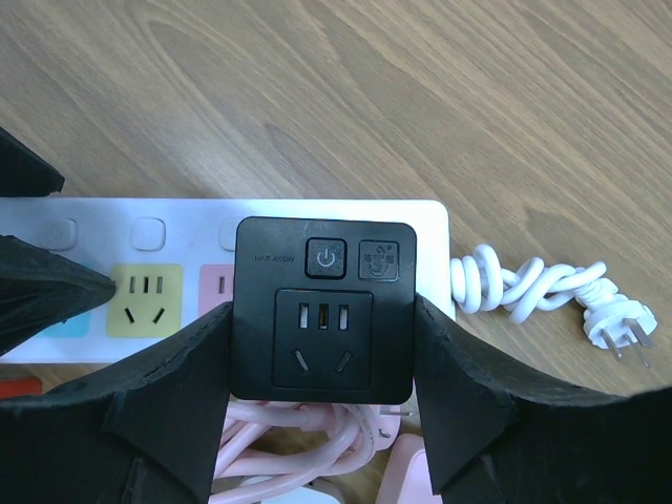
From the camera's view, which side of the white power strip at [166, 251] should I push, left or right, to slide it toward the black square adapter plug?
left
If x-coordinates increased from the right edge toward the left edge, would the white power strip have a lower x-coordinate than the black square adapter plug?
no
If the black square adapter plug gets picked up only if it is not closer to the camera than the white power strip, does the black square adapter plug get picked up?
no
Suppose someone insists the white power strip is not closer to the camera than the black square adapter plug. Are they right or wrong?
right
